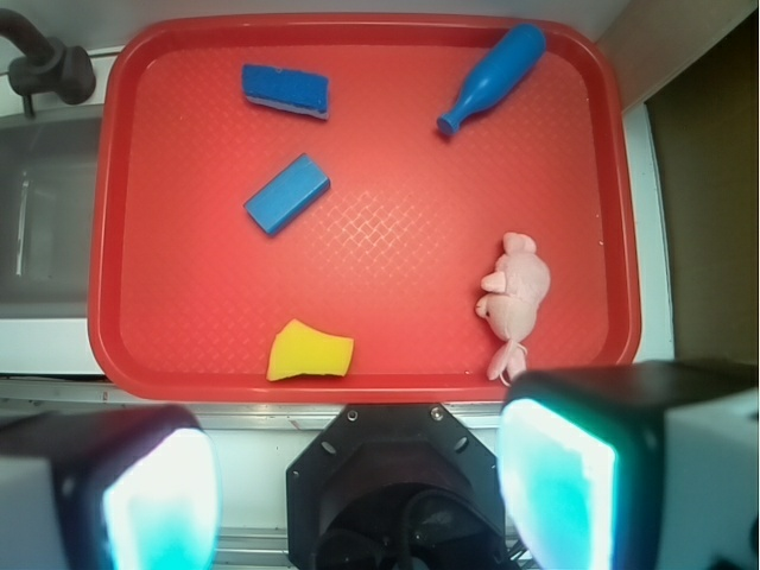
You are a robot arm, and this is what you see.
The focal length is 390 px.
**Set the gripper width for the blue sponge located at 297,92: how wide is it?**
My estimate is 28 mm.

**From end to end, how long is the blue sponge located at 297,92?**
close to 65 mm

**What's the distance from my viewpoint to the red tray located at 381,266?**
I'd estimate 292 mm.

